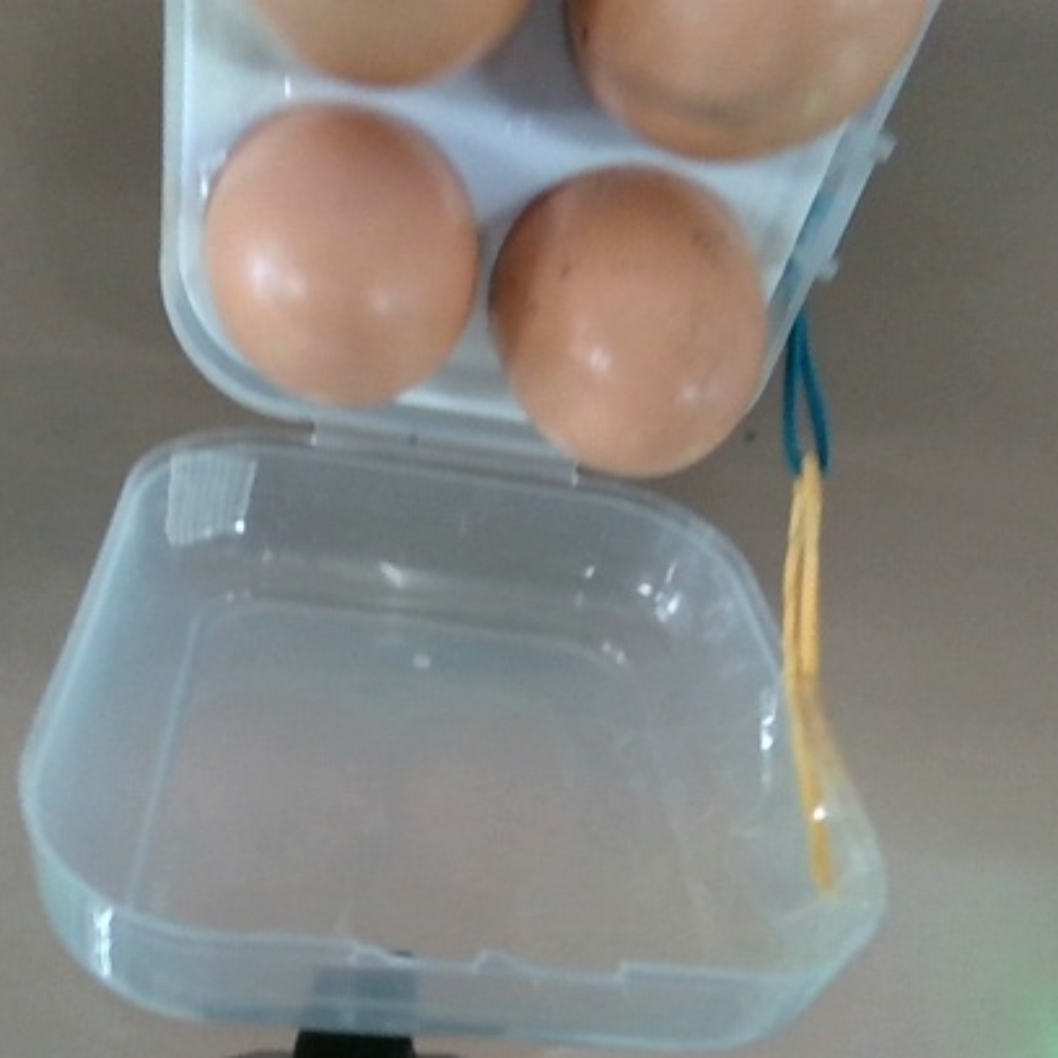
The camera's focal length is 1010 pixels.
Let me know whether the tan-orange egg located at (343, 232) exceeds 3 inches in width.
No
